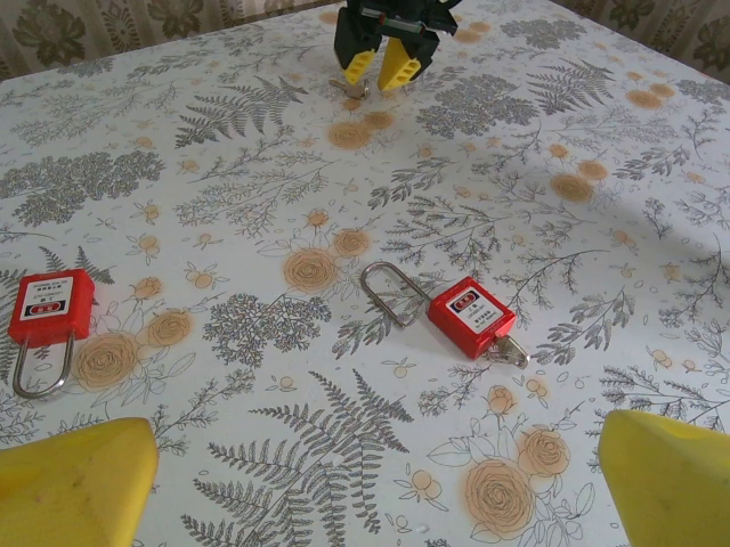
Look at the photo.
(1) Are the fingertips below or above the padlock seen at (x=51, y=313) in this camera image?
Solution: Below
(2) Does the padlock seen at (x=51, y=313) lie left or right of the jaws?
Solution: Left
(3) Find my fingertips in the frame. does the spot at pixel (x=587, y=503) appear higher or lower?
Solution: Lower
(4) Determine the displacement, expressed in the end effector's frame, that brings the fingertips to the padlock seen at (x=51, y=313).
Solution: 7.9 inches left, 2.8 inches down, 6.6 inches forward
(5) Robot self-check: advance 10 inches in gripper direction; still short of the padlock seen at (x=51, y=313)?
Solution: No
